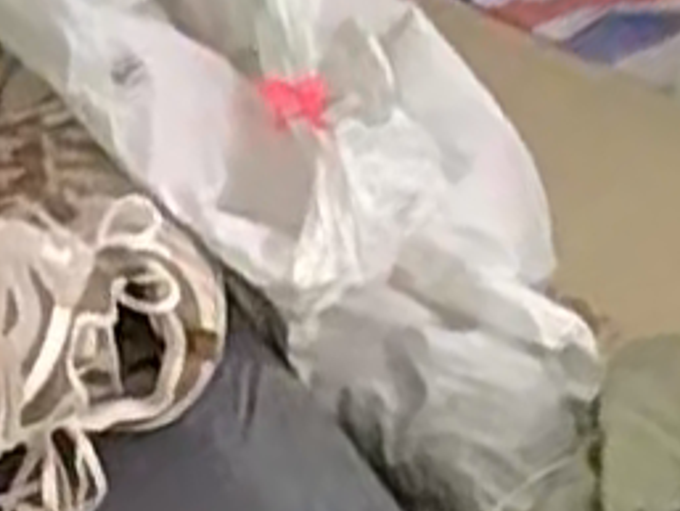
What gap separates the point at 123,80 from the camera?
1142 millimetres

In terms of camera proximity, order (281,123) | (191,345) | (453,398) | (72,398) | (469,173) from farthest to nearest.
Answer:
(469,173)
(453,398)
(281,123)
(191,345)
(72,398)

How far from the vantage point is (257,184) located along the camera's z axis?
3.854 ft

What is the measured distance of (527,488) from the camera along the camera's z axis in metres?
1.252

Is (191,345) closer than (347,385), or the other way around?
(191,345)

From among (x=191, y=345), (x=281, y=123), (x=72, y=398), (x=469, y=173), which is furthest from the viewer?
(x=469, y=173)

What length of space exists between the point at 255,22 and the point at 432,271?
0.242 m

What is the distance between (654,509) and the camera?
3.946ft

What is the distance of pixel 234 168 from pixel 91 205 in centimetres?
10.3

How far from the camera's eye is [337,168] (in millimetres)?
1122

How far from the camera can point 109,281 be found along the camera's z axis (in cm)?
101.2

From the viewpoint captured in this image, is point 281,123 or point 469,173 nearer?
point 281,123

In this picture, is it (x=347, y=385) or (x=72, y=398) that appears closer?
(x=72, y=398)

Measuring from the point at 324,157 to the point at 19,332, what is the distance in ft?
0.893

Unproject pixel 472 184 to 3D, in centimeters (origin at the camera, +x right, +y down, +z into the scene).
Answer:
(10.6, -5.8, 146.3)

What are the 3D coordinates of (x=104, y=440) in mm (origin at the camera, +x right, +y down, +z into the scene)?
(-142, 112, 1076)

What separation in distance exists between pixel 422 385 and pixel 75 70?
0.377m

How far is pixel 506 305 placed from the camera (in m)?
1.368

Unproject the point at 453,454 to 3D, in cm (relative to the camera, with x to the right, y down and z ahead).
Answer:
(8.0, 14.1, 128.6)

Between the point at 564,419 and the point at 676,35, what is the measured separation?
4.694 feet

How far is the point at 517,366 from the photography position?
4.324 feet

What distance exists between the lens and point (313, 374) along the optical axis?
4.462 ft

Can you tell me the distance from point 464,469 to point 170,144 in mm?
320
